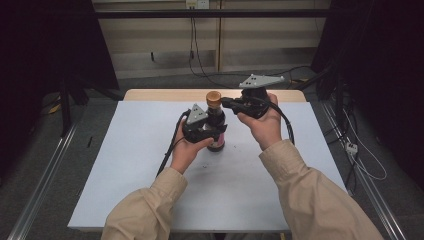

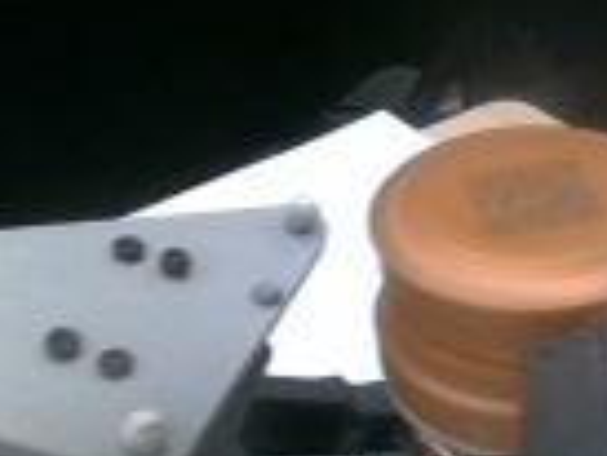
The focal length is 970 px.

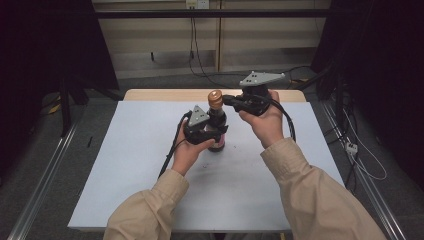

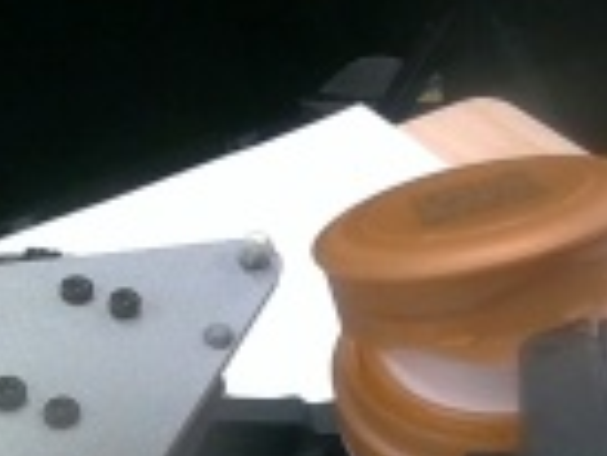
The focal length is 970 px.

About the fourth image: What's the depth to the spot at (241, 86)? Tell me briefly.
Looks like 116.8 centimeters.
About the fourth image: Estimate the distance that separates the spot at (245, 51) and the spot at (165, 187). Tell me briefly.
Roughly 61.0 centimeters.
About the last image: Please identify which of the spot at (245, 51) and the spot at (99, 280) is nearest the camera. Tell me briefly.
Pretty sure it's the spot at (99, 280).
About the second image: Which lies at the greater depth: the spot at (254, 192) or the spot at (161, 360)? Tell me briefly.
That's the spot at (254, 192).
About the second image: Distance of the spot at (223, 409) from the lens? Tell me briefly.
12.4 centimeters or so.
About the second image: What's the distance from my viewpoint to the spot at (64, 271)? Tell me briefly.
About 13.7 centimeters.
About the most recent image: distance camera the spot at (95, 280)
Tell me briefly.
Close to 14.3 centimeters.
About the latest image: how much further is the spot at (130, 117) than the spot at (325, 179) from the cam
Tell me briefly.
56.2 centimeters more distance.
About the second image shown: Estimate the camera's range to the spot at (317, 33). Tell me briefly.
Depth: 116.0 centimeters.
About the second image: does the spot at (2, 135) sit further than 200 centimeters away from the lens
nope
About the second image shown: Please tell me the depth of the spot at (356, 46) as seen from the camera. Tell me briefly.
It's roughly 119.2 centimeters from the lens.
